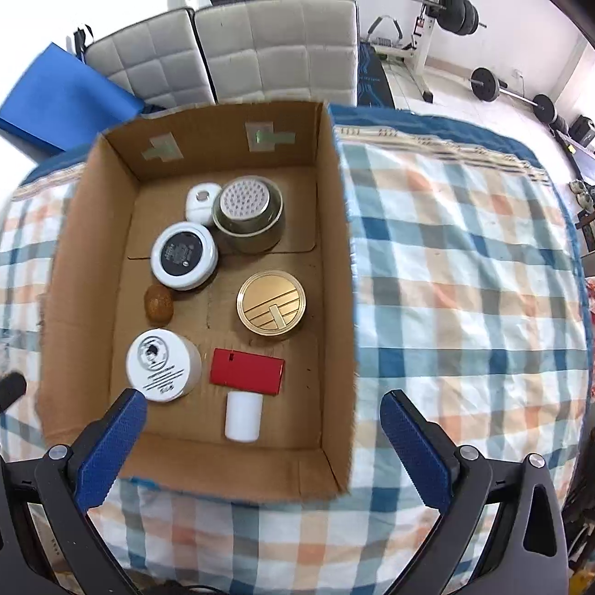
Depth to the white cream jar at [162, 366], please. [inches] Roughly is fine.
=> 10 in
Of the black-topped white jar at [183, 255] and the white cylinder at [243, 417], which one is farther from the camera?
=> the black-topped white jar
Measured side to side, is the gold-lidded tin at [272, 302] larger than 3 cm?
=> yep
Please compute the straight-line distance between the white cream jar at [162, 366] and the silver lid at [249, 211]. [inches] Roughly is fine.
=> 6 in
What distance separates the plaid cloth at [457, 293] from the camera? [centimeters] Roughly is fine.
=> 26 cm
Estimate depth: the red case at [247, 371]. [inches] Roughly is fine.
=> 10 in
